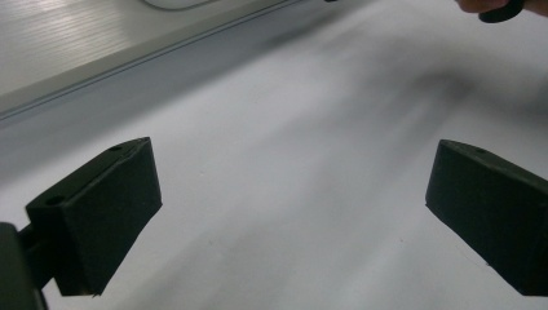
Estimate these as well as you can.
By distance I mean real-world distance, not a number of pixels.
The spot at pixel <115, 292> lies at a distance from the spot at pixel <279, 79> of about 6 inches.
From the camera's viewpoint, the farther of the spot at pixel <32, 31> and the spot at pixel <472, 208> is the spot at pixel <32, 31>.
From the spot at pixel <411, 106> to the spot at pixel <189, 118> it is 6 inches.
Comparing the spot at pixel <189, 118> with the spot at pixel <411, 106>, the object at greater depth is the spot at pixel <411, 106>.
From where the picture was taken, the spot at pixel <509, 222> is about 3 inches away.
